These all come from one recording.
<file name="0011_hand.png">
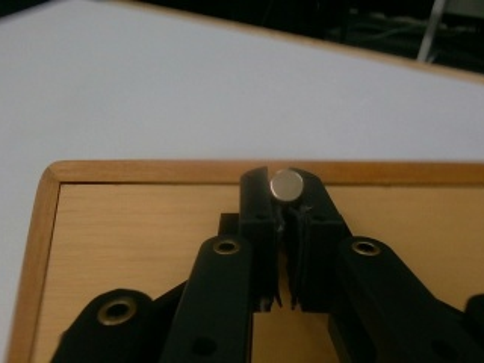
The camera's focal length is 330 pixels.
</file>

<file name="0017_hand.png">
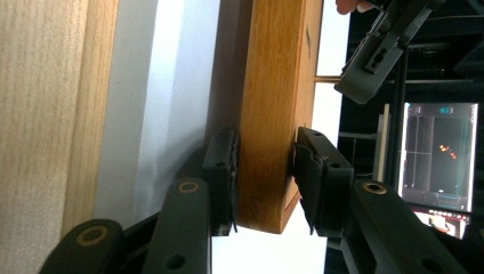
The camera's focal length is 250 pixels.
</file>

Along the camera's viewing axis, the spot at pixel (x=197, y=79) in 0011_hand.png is 335 mm out.
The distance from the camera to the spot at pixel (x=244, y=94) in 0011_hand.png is 308 mm.
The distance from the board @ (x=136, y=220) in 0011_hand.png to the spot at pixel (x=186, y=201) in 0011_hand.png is 16 mm.
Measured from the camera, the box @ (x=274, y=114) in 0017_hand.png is 93 mm away.
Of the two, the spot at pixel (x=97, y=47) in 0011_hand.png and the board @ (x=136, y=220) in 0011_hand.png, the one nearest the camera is the board @ (x=136, y=220) in 0011_hand.png.
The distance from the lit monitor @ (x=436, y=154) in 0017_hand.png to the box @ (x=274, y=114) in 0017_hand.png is 2151 mm.
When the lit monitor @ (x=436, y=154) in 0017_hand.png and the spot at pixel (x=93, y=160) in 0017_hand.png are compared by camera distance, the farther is the lit monitor @ (x=436, y=154) in 0017_hand.png.
